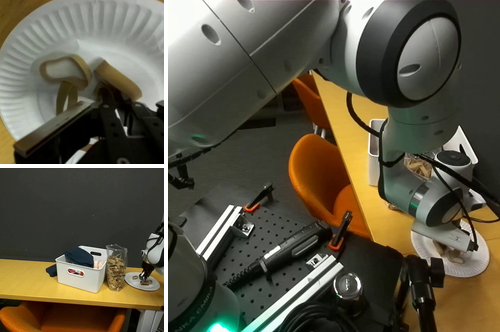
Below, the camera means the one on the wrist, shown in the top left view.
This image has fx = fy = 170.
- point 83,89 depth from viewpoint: 0.18 m
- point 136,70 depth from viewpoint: 0.16 m
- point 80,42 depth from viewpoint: 0.15 m
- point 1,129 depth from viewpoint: 0.23 m
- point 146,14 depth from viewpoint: 0.13 m
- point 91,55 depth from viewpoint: 0.16 m
